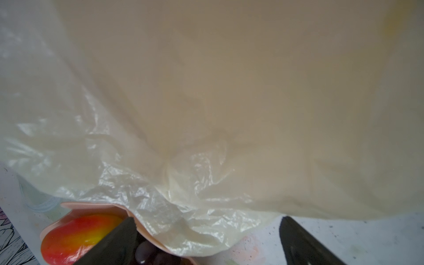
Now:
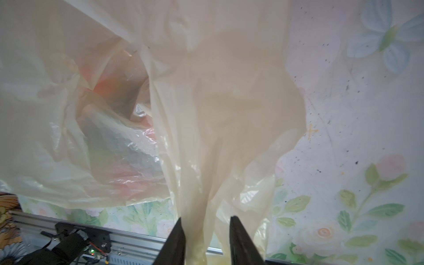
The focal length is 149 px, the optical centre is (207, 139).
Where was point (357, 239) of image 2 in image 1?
out of view
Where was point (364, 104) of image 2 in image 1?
out of view
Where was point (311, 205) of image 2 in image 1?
out of view
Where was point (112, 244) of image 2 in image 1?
out of view
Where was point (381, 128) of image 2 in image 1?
out of view
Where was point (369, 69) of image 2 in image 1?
out of view
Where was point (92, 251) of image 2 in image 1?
out of view
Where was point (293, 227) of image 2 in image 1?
out of view
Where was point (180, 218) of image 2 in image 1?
moved
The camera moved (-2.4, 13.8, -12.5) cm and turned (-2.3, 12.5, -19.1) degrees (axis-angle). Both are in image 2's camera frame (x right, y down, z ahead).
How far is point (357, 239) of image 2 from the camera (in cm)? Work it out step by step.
In image 1: out of view, so can't triangulate
Depth ≈ 29.7 cm
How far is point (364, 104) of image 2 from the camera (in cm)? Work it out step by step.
In image 1: out of view, so can't triangulate
Depth ≈ 24.3 cm
